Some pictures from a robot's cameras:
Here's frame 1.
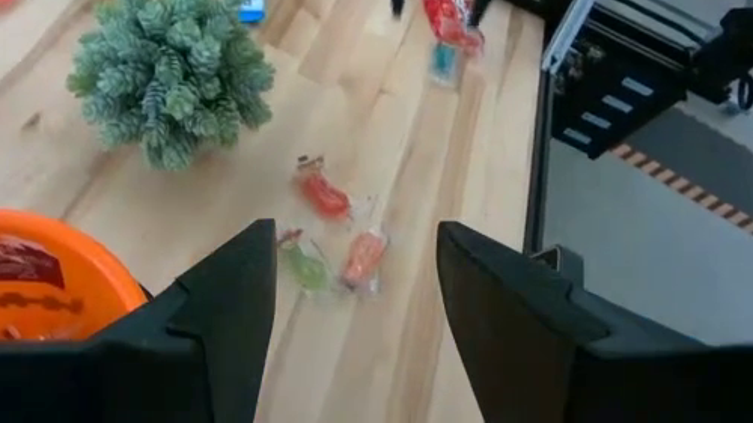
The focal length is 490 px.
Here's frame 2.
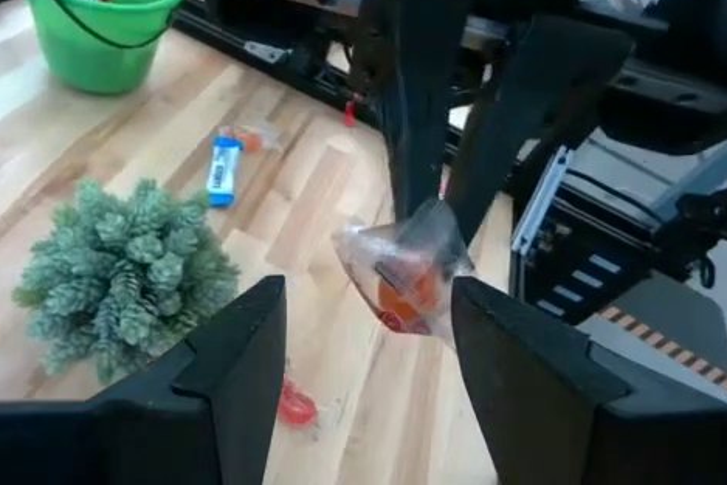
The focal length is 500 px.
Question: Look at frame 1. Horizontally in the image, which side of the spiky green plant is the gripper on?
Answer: right

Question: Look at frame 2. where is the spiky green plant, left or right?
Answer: left

